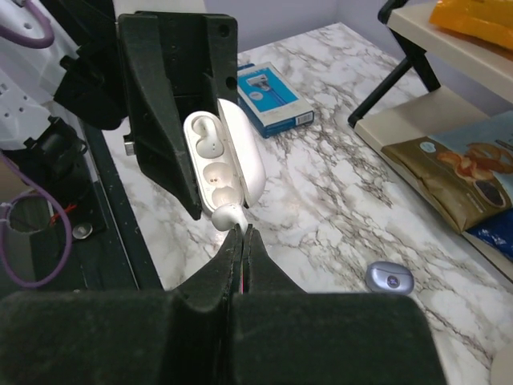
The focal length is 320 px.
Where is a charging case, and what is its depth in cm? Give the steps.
Position in the image: (230, 178)
Opposite edges: (192, 163), (257, 147)
Span in the image = √((257 - 192)² + (163 - 147)²) = 67 px
True span ≈ 3.8 cm
Distance from the camera = focal length · true span / span in the image = 320 · 3.8 / 67 = 18.1 cm
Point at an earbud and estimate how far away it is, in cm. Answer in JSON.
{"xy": [209, 147], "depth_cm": 17.8}
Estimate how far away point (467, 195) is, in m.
0.46
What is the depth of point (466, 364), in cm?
38.4
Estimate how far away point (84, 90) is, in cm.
29.0
